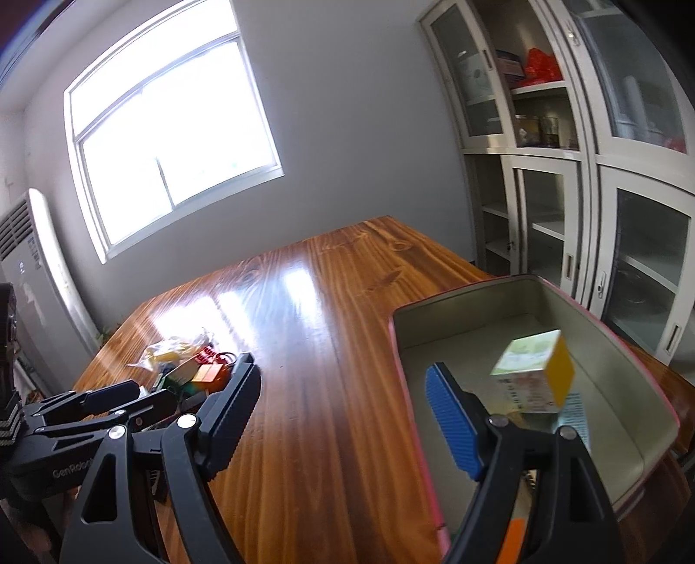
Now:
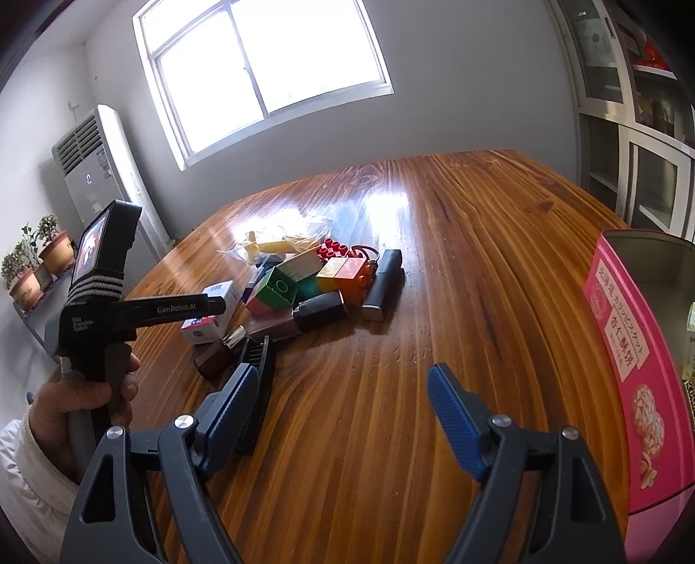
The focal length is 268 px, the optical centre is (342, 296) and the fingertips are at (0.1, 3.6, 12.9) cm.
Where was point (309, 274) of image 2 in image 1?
[190, 378]
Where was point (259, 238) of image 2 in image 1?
[156, 351]
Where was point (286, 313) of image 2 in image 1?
[175, 409]
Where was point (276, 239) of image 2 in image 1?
[168, 351]
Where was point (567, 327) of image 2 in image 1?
[374, 401]
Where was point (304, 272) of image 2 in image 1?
[187, 376]
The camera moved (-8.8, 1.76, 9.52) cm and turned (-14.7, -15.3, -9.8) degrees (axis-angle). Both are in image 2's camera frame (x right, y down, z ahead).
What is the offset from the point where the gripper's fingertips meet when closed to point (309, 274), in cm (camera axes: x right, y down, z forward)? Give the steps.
In image 1: (190, 378)
Lens distortion: too large to triangulate
Depth ~ 25.8 cm
Right of the camera = (x - centre x) * depth / focal length = (309 - 342) * 25.8 / 268 = -3.2 cm
Down from the camera = (y - centre y) * depth / focal length = (274 - 296) * 25.8 / 268 = -2.1 cm
From the fingertips = (right, down, depth) - fingertips = (-3.2, -2.1, 25.8) - (0.1, 3.6, 12.9) = (-3.3, -5.7, 12.9) cm
If I closed now, would that point be between the fingertips? no
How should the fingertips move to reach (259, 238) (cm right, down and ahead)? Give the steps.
In image 1: (156, 351)
Lens distortion: too large to triangulate
Depth ~ 27.9 cm
Right of the camera ~ -9.1 cm
Down from the camera ~ -6.4 cm
From the fingertips = (right, down, depth) - fingertips = (-9.1, -6.4, 27.9) - (0.1, 3.6, 12.9) = (-9.2, -10.0, 15.0) cm
If I closed now, would that point be between the fingertips? no
